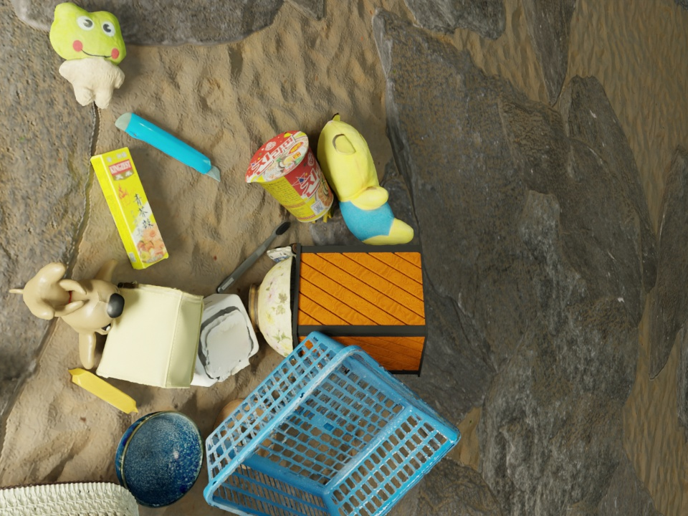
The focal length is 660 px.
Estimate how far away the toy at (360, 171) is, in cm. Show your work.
Edge pixels: (335, 114), (403, 244)
Actual size ≈ 22.9 cm
Size in pixels = sqrt((403 - 335)^2 + (244 - 114)^2) = 147 px
Distance from the camera = focal length * actual size / size in pixels = 660 * 22.9 / 147 = 102.8 cm
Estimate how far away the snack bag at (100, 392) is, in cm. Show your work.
Edge pixels: (68, 369), (137, 410)
Actual size ≈ 9.6 cm
Size in pixels = sqrt((137 - 68)^2 + (410 - 369)^2) = 80 px
Distance from the camera = focal length * actual size / size in pixels = 660 * 9.6 / 80 = 79.2 cm
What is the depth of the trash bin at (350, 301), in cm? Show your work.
Edge pixels: (291, 309), (425, 309)
Actual size ≈ 18.9 cm
Size in pixels = 425 - 291 = 134 px
Distance from the camera = focal length * actual size / size in pixels = 660 * 18.9 / 134 = 93.1 cm
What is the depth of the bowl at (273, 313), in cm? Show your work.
Edge pixels: (282, 260), (284, 357)
Actual size ≈ 13.8 cm
Size in pixels = sqrt((284 - 282)^2 + (357 - 260)^2) = 97 px
Distance from the camera = focal length * actual size / size in pixels = 660 * 13.8 / 97 = 93.9 cm
